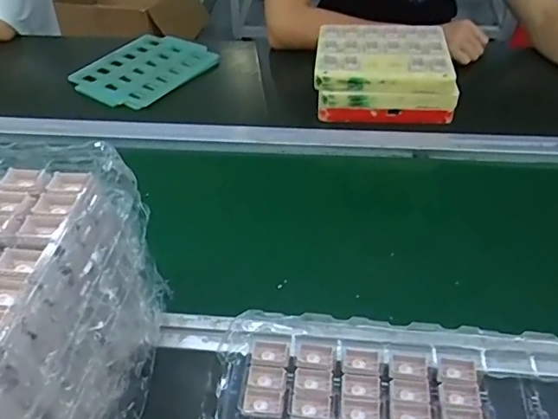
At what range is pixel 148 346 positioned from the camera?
1.603 feet

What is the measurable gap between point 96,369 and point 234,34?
2562 millimetres

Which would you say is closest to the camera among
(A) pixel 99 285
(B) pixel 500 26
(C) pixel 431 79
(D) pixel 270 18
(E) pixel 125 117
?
(A) pixel 99 285

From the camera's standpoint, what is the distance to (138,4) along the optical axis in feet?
7.054

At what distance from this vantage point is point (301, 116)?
858 millimetres

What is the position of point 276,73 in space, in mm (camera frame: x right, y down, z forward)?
(-5, -256, 996)

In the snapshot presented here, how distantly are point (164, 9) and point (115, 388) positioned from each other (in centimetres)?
198.8

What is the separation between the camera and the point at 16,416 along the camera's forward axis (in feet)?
1.071

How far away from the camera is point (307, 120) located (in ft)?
2.758

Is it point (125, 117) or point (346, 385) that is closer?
point (346, 385)

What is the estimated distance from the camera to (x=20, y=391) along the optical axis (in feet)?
1.082

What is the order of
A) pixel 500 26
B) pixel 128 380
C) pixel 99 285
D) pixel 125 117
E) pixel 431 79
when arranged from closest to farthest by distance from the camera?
pixel 99 285 → pixel 128 380 → pixel 431 79 → pixel 125 117 → pixel 500 26

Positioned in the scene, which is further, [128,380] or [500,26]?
[500,26]

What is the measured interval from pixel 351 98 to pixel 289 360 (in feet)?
1.436

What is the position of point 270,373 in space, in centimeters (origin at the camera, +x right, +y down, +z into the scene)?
(-0.8, 14.9, 48.1)

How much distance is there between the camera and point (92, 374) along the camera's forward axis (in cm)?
39.7

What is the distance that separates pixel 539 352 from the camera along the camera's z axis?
48.1 cm

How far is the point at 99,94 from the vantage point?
87.4 centimetres

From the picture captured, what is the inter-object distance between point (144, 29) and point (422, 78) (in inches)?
63.82

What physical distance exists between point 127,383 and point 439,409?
0.266 metres

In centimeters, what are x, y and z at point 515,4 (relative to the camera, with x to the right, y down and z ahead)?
(45.6, -39.5, 102.2)

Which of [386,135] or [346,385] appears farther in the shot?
[386,135]

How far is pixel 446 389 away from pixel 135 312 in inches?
11.02
